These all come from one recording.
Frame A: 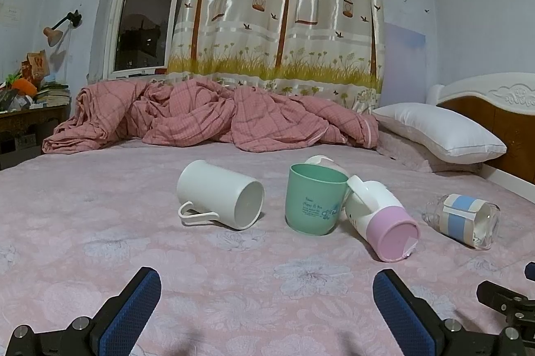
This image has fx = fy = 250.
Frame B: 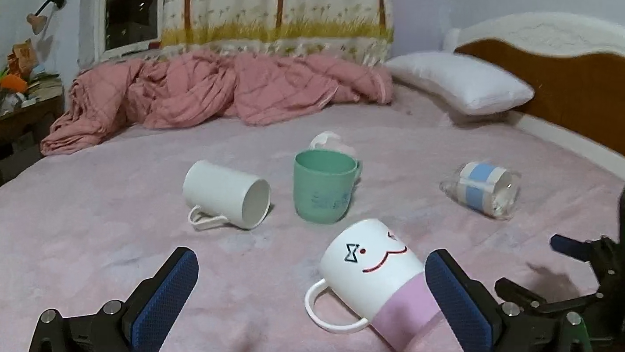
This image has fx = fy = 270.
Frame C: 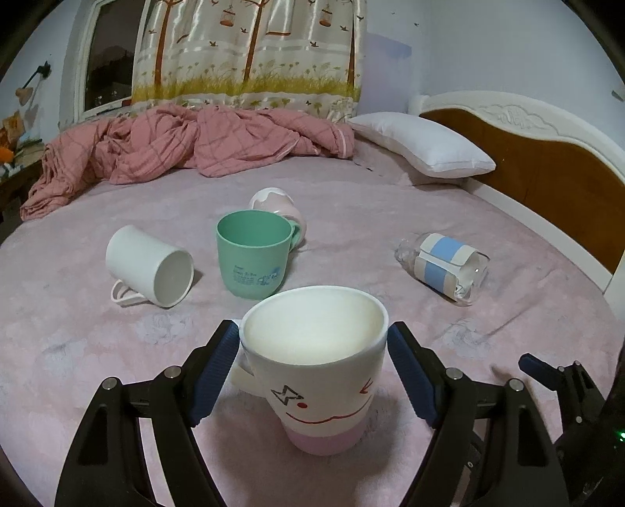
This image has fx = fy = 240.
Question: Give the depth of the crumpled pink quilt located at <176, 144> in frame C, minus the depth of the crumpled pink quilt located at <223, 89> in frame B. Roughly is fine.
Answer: -10 inches

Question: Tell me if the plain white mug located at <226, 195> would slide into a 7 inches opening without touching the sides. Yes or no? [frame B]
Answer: yes

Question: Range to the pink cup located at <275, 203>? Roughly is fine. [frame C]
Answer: roughly 14 inches

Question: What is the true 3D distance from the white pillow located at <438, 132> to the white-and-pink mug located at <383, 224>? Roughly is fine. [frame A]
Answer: roughly 29 inches

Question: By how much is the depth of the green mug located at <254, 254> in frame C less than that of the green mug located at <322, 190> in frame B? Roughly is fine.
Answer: 5 inches

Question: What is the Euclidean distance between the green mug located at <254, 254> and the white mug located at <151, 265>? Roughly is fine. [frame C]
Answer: roughly 5 inches

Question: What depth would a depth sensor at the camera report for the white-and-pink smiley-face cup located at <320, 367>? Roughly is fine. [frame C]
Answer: roughly 3 inches

